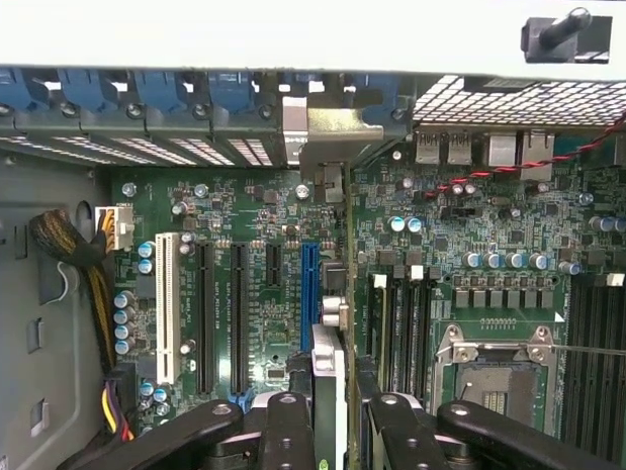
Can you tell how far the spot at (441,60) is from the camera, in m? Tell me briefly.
I'd say 0.084 m.

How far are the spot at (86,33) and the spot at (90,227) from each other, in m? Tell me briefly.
Around 0.164 m.

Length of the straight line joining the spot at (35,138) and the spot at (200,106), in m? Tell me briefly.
About 0.063 m, straight-line.

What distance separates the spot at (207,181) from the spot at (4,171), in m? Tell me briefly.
Straight line: 0.098 m.

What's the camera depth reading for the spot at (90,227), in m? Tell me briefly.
Depth: 0.219 m.

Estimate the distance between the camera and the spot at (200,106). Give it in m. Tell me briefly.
About 0.122 m.

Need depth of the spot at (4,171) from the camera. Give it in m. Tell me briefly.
Approximately 0.155 m.

